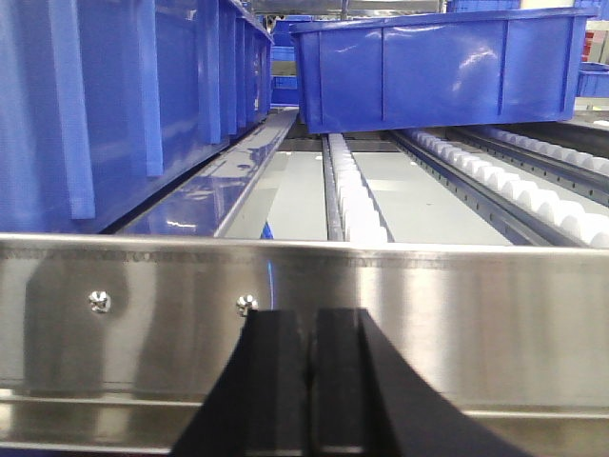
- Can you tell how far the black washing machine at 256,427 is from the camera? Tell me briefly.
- I can't find the black washing machine in this picture.
